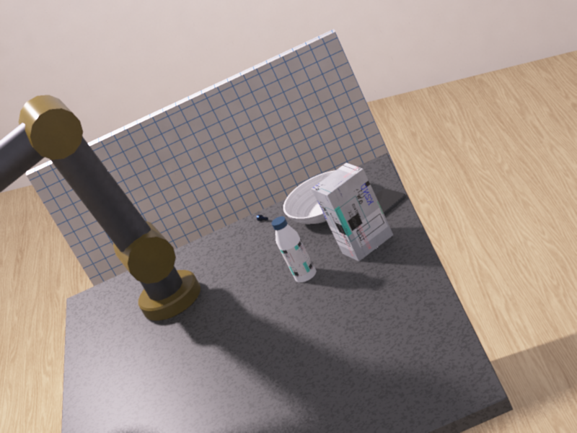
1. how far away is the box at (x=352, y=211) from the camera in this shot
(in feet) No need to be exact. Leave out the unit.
8
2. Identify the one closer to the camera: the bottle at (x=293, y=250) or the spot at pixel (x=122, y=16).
bottle at (x=293, y=250)
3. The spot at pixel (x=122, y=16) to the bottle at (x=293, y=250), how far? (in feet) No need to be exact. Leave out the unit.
10
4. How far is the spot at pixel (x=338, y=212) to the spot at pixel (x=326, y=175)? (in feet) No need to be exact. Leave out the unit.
1
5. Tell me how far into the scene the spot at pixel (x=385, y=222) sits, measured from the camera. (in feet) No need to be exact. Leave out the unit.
9
